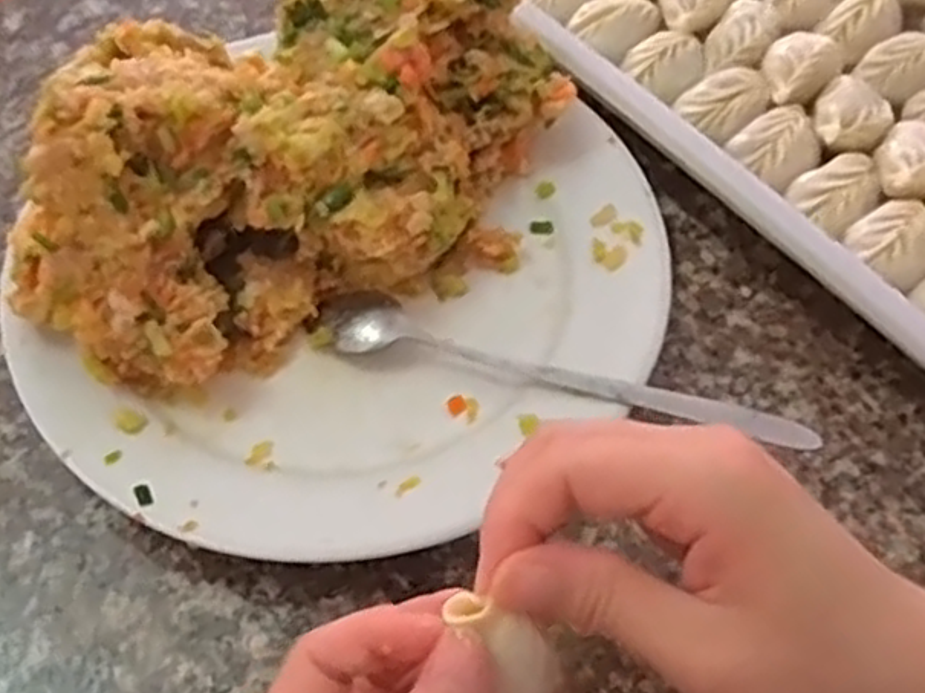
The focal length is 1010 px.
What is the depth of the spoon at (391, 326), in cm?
36.1
